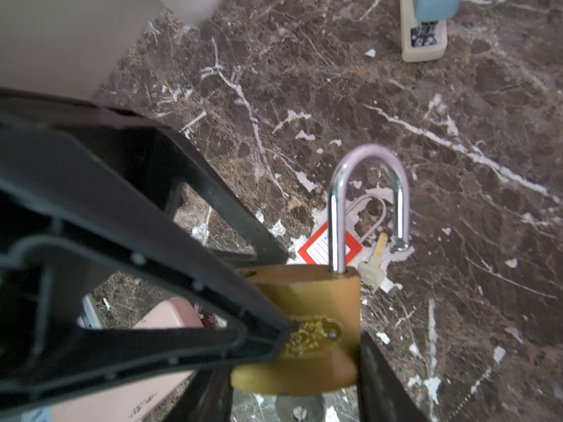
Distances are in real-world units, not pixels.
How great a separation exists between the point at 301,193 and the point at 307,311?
0.175 meters

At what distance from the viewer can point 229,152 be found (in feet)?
0.909

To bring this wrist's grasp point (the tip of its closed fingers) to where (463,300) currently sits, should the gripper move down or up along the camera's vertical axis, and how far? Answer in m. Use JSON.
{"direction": "down", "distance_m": 0.020}

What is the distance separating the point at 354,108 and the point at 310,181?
0.087 m

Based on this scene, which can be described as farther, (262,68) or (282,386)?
(262,68)

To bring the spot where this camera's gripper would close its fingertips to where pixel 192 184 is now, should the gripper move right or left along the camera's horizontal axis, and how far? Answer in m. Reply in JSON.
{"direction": "left", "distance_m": 0.043}

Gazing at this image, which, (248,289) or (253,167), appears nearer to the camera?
(248,289)

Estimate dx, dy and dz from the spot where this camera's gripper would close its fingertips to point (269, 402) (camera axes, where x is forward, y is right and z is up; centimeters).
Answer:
(12.4, -1.4, -11.5)

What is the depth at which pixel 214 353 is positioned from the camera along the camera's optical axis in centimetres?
7.2

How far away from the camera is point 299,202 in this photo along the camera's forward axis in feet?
0.800

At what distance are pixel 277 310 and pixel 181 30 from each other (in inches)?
15.51

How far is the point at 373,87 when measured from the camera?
24.5 cm

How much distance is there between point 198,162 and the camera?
0.353 feet

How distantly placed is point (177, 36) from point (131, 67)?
3.10 inches

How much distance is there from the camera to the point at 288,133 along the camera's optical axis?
26.2cm

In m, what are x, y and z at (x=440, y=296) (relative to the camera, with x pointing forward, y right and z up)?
(0.195, 0.136, -0.068)

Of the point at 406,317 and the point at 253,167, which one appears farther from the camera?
the point at 253,167

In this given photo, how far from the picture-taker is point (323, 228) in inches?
8.39

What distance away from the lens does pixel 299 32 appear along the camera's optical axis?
0.282m

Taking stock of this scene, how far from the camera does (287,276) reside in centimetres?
8.3

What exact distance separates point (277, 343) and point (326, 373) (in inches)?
0.87

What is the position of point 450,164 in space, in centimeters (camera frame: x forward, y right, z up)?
(21.2, 15.7, 4.1)

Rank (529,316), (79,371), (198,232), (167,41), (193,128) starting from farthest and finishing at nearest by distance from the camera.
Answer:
(167,41) > (193,128) > (198,232) > (529,316) > (79,371)

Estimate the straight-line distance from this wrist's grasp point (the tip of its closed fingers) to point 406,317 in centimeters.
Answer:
15.3

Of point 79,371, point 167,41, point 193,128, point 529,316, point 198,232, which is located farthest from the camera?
point 167,41

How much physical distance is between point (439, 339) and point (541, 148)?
179 millimetres

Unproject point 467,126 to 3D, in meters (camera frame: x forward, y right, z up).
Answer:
(0.214, 0.175, 0.075)
